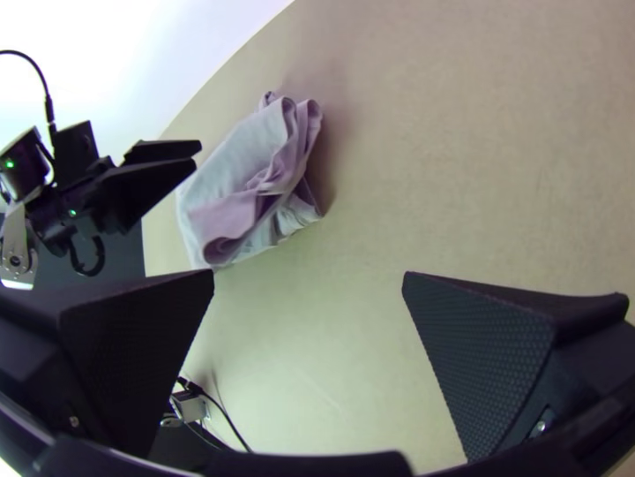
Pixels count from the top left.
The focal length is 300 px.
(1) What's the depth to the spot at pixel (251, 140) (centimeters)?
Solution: about 33.6 centimeters
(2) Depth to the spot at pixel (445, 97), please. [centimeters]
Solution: about 22.2 centimeters
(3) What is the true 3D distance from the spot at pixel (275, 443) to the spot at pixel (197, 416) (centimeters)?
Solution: about 27.0 centimeters
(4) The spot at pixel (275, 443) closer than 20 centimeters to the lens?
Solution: no
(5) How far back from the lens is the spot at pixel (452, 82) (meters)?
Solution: about 0.216 meters
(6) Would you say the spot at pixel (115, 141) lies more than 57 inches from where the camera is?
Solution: no
